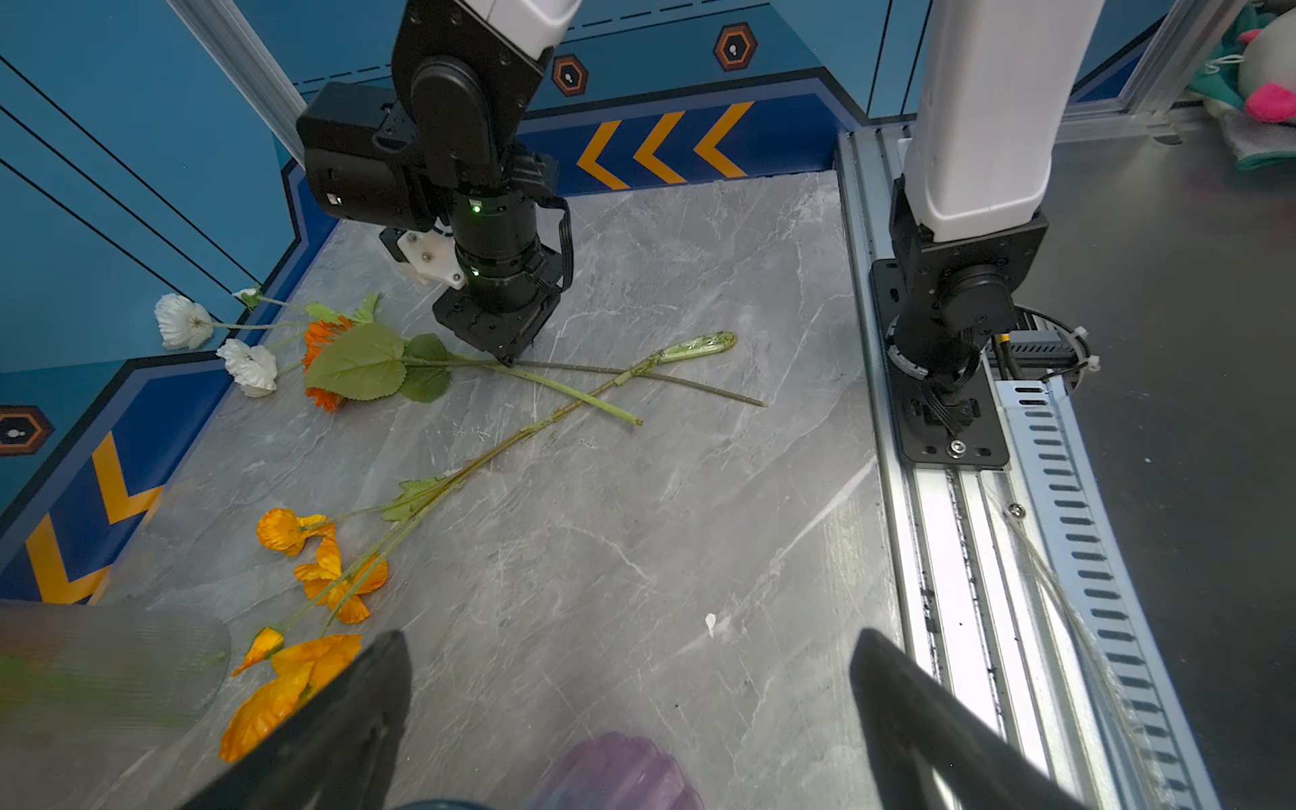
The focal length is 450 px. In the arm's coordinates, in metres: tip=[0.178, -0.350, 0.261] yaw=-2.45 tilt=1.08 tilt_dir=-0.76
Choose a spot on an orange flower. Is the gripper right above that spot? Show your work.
Orange flower: pixel (321, 575)
Going straight down, the gripper lands at: (709, 707)
Offset right in the image ~ -0.302 m
Offset up in the image ~ 0.088 m
Image right, in the arm's axes = (cos(yaw), sin(yaw)) = (cos(-2.45), sin(-2.45)) = (-0.770, -0.638)
Image up, in the arm's axes = (-sin(yaw), cos(yaw)) = (0.638, -0.770)
Move = offset right * image right + offset up * image up = -0.302 * (-0.770, -0.638) + 0.088 * (0.638, -0.770) = (0.289, 0.125) m
Goal = tip + move = (0.178, -0.350) + (0.289, 0.125) = (0.467, -0.225) m
Distance to move = sqrt(0.289**2 + 0.125**2) = 0.315 m
Lined up (within 0.02 m)? 0.315 >= 0.02, so no
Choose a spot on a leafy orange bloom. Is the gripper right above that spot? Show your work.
Leafy orange bloom: pixel (285, 530)
Going straight down, the gripper lands at: (709, 707)
Offset right in the image ~ -0.343 m
Offset up in the image ~ 0.123 m
Image right, in the arm's axes = (cos(yaw), sin(yaw)) = (cos(-2.45), sin(-2.45)) = (-0.770, -0.638)
Image up, in the arm's axes = (-sin(yaw), cos(yaw)) = (0.638, -0.770)
Move = offset right * image right + offset up * image up = -0.343 * (-0.770, -0.638) + 0.123 * (0.638, -0.770) = (0.343, 0.124) m
Goal = tip + move = (0.178, -0.350) + (0.343, 0.124) = (0.521, -0.226) m
Distance to move = sqrt(0.343**2 + 0.124**2) = 0.365 m
Lined up (within 0.02 m)? 0.365 >= 0.02, so no
